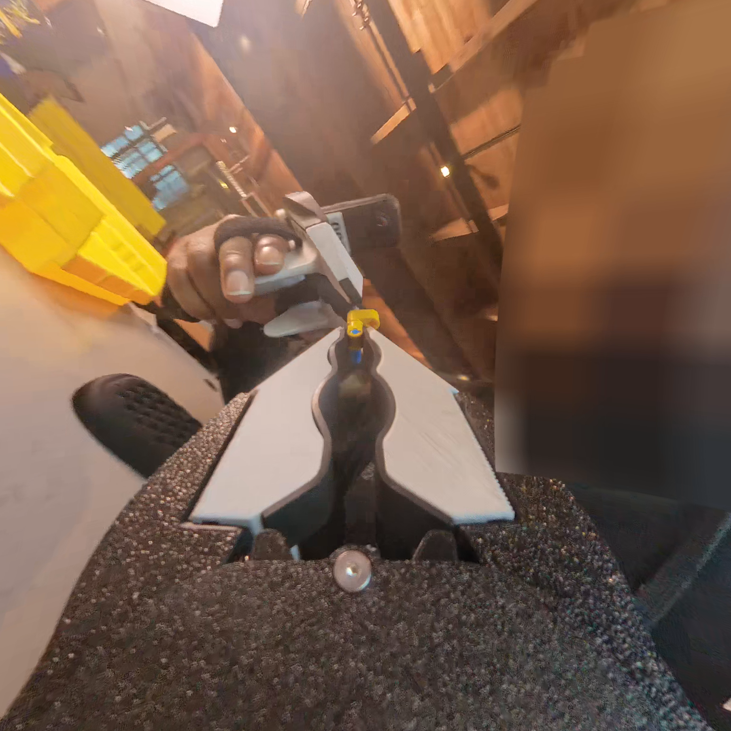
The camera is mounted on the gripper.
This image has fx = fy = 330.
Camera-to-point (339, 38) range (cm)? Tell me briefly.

Close to 288.6 cm.

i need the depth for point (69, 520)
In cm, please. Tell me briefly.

Looks like 16.5 cm.

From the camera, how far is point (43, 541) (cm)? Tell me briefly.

Roughly 14.7 cm.

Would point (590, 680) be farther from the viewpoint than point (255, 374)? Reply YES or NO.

NO

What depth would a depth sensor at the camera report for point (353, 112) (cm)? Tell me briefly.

329.2 cm or so.

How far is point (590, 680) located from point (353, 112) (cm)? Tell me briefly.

Estimated: 416.9 cm.

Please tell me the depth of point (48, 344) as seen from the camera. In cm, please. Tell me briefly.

Looks like 27.3 cm.

